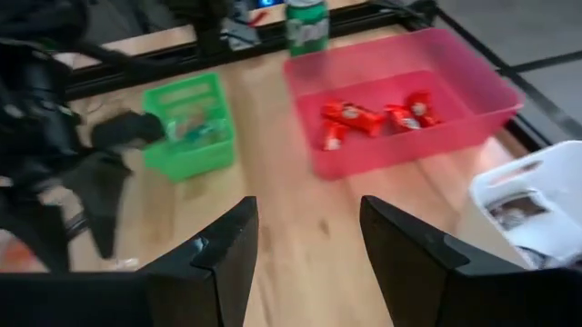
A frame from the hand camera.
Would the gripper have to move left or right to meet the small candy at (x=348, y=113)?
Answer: right
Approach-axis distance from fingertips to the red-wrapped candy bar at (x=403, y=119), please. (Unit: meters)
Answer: 0.297
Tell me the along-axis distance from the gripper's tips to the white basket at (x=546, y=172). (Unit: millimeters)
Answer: 178
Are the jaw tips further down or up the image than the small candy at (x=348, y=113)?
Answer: down
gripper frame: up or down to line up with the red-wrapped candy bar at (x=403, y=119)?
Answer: down
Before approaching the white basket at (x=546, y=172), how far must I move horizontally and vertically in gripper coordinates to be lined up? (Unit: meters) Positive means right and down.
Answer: [0.249, 0.058]
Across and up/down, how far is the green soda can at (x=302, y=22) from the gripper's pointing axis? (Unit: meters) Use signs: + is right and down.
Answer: [0.007, -0.094]
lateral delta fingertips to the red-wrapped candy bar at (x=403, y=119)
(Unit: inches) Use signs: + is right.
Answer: 5.6
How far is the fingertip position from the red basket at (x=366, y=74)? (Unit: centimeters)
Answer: 41.2
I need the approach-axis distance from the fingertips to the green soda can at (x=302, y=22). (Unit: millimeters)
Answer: 365
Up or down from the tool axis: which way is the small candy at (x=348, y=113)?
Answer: down
